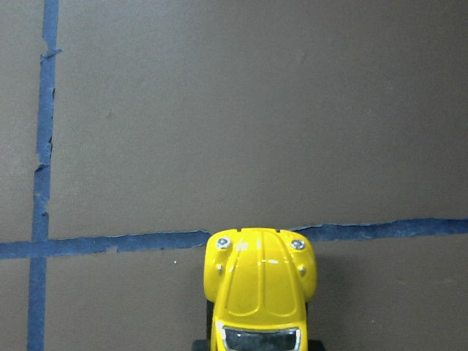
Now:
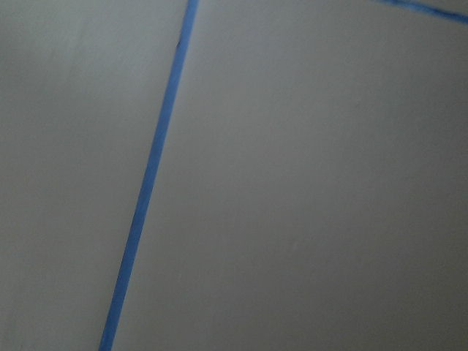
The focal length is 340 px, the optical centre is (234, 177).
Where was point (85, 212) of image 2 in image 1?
out of view
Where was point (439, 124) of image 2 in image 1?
out of view
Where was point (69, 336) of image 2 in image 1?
out of view
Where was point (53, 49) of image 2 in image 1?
out of view
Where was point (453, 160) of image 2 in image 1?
out of view
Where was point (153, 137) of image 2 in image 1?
out of view
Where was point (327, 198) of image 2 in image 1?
out of view
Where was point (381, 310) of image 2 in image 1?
out of view
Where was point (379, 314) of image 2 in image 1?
out of view
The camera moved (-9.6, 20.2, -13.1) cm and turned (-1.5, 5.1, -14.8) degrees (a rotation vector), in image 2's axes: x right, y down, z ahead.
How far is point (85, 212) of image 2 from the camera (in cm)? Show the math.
Same point in image 1: out of view, so can't triangulate
Depth by eye ≈ 27.8 cm
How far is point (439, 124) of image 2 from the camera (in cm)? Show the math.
Same point in image 1: out of view, so can't triangulate
Depth by eye ≈ 31.0 cm
